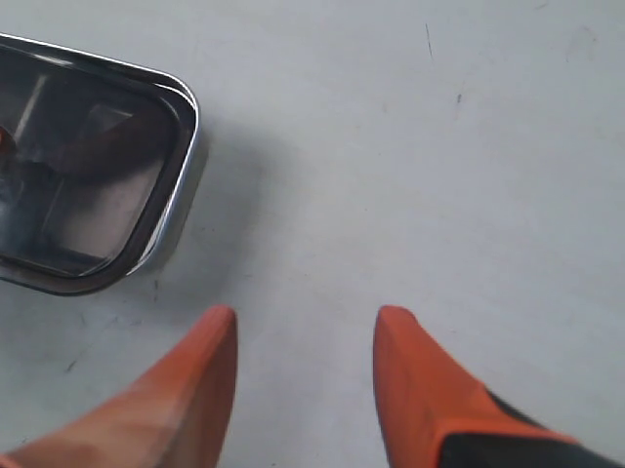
What is the distance between the camera and the lid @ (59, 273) (m)? A rough figure will do.
0.31 m
Which direction and how far sideways to align the fingertips with the lid (m)? A rough figure will do.
Left by 0.16 m
